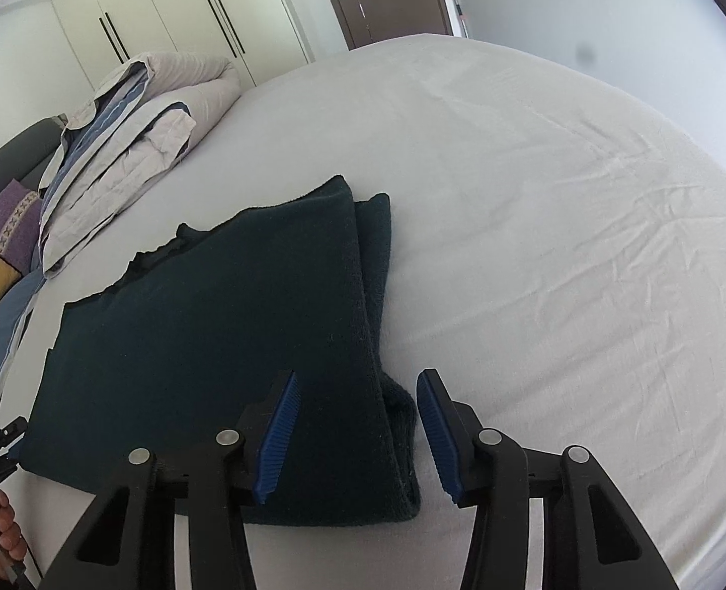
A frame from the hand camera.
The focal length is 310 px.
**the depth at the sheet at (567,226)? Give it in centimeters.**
17.5 cm

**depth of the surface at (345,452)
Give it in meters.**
0.123 m

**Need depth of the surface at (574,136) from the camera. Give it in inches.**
9.2 in

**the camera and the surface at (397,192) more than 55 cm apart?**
nope

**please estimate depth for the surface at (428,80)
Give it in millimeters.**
443 mm

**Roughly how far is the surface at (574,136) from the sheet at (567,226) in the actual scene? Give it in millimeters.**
151 mm

